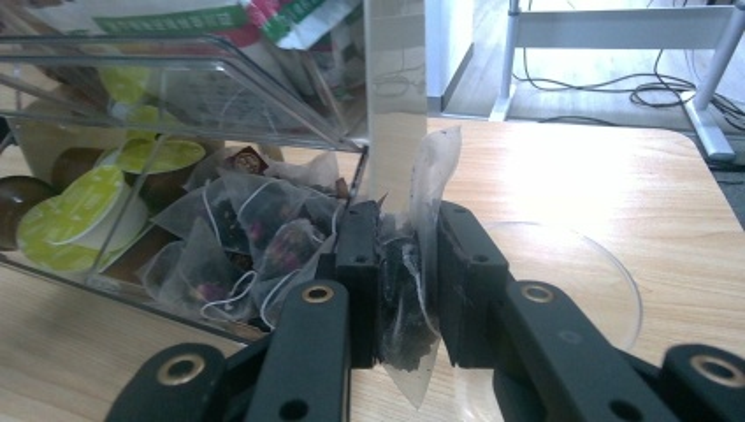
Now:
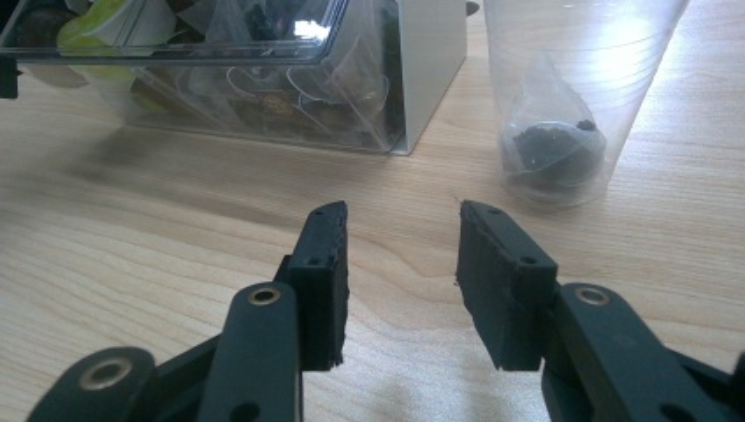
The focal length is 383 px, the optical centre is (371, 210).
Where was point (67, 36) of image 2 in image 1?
[27, 226]
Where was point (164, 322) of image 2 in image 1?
out of view
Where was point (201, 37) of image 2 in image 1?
[174, 237]
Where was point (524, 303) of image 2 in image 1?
on the gripper
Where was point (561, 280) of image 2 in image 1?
on the gripper
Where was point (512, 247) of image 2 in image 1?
on the gripper
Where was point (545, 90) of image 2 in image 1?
hidden
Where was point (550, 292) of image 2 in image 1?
on the gripper
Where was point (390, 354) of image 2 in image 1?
out of view
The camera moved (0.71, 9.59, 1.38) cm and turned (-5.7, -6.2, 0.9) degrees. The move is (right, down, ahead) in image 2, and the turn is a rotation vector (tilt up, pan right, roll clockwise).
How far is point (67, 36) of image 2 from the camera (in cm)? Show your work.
Match in image 1: (27, 226)
Lens distortion: small
Without the rotation = (27, 226) rotated by (5.7, 6.2, -0.9) degrees = (95, 193)
Parallax in y = 193 − 36 = 157 px
Pixels from centre = 193 − 210 = -17 px
Depth = (focal length × move down − pixels from centre × move ahead) / parallax = (383 × 9.59 − (-17) × 1.38) / 157 = (3672.97 − (-23.46)) / 157 = 3696.43 / 157 = 23.5 cm
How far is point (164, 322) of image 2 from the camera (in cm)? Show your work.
Match in image 1: out of view, so can't triangulate
Estimated depth ≈ 16.7 cm
